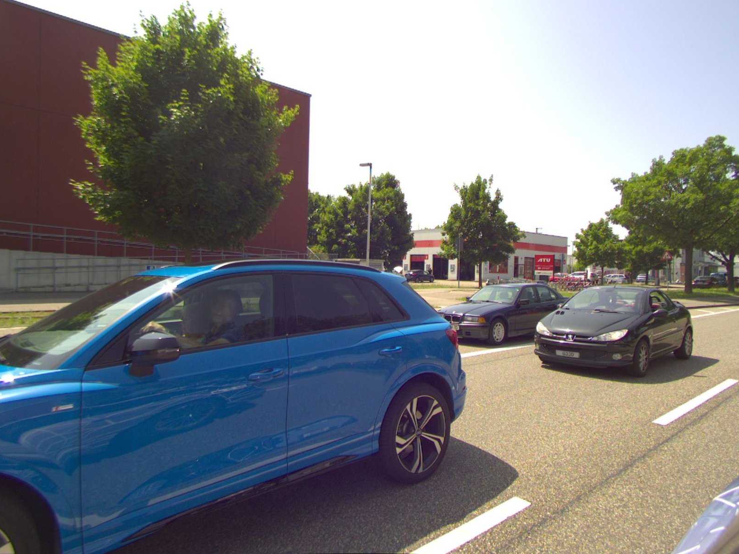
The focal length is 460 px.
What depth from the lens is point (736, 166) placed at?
1240 inches

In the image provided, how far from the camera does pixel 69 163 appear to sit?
20964 millimetres

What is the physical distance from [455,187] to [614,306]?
27.2 m

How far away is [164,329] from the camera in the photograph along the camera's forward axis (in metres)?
3.66

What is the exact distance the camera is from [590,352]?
7219 mm

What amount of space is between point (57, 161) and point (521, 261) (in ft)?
187

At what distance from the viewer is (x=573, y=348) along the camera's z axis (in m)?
7.43

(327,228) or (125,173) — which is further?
(327,228)

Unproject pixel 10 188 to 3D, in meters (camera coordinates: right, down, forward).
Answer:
(-15.57, -3.70, 19.58)

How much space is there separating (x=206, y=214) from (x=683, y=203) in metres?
29.8

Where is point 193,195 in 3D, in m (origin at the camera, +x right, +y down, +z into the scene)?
(-4.40, -1.98, 11.38)

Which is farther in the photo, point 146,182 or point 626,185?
point 626,185

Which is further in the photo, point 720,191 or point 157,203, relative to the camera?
point 720,191

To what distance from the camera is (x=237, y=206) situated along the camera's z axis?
12.7 metres

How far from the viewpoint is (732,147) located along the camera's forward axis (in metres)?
31.2

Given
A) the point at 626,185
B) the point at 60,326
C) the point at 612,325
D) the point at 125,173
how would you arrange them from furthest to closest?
the point at 626,185 > the point at 125,173 > the point at 612,325 > the point at 60,326

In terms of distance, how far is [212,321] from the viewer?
113 inches

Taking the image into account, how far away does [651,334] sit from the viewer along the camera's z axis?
24.4 ft

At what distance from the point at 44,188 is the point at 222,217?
44.7 ft

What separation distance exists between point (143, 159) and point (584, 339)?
990 centimetres

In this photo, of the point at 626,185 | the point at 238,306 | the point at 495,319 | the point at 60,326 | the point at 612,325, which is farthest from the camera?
the point at 626,185

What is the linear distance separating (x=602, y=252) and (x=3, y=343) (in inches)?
2157

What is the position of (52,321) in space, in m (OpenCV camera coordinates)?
(-2.19, 0.29, 3.14)
